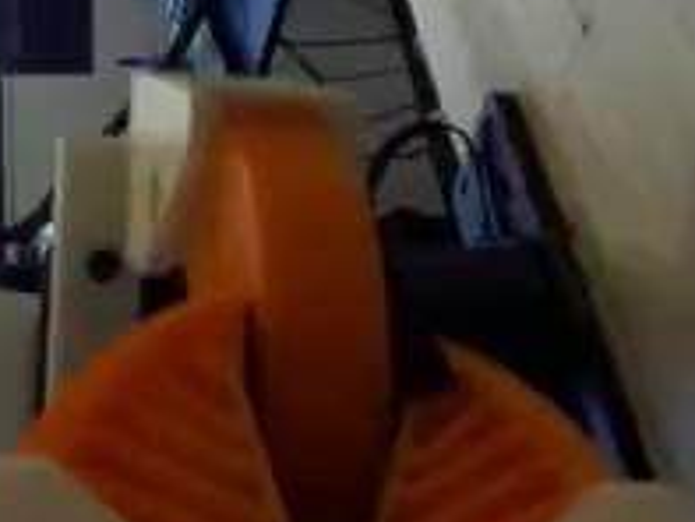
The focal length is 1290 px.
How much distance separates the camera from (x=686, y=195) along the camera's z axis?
1.300ft

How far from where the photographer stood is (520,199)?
1.654 ft

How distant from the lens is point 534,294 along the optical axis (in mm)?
469

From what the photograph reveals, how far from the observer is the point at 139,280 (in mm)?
268

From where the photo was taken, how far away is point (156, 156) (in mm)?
238

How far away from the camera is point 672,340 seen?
0.405 meters

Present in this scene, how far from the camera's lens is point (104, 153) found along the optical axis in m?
0.265

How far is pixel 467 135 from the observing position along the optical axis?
1.819 ft
